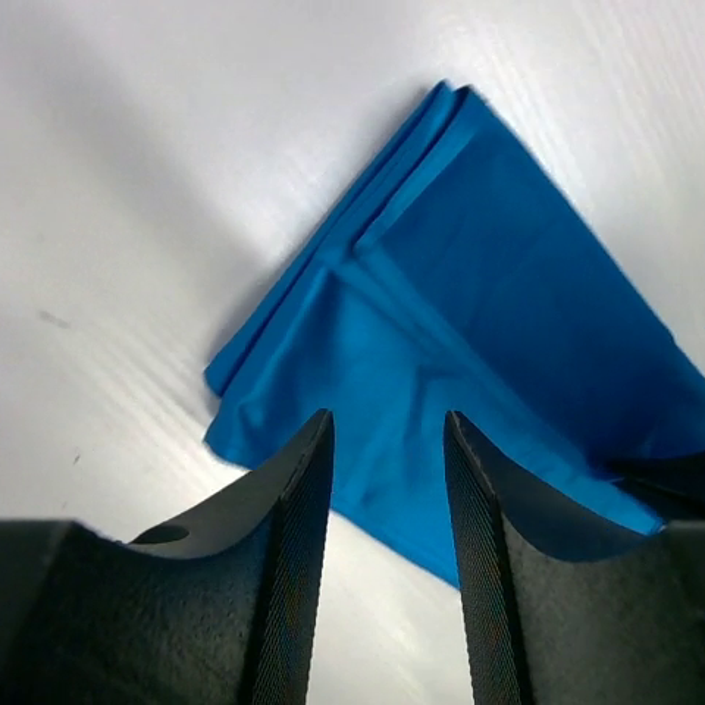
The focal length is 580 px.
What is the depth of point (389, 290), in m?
0.231
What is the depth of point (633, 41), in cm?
23.9
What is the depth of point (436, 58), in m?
0.217
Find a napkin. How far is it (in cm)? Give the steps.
Position in the image: (501, 323)
Edge pixels: (336, 510), (605, 250)
Size in the image = √((605 - 336)² + (510 - 250)²) = 374 px
Real size ≈ 16.6 cm
Distance = focal length · real size / size in the image = 580 · 16.6 / 374 = 25.7 cm
